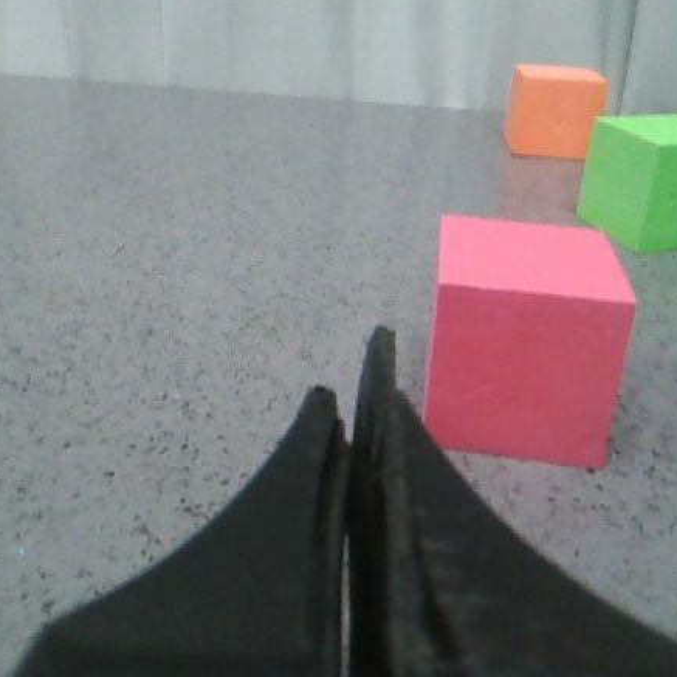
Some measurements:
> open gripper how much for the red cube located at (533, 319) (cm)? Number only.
5.9
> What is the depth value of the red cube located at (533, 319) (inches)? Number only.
9.2
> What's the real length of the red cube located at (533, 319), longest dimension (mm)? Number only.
84
